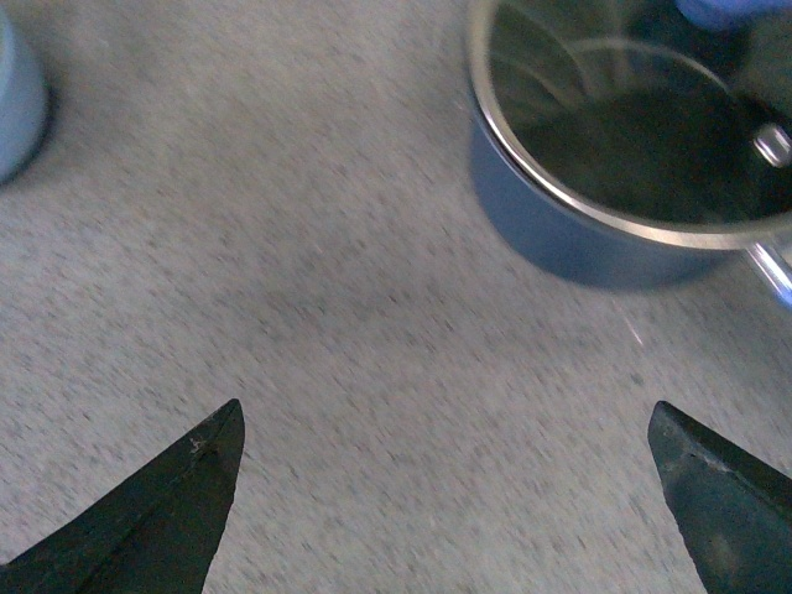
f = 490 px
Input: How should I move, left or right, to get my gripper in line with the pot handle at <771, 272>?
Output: I'd say right.
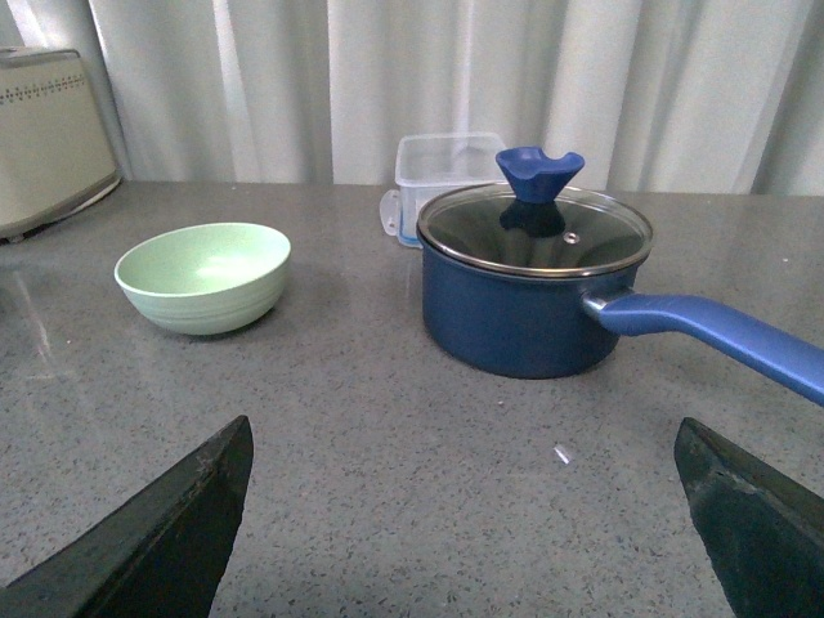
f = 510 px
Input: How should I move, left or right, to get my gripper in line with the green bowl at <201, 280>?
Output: I'd say left.
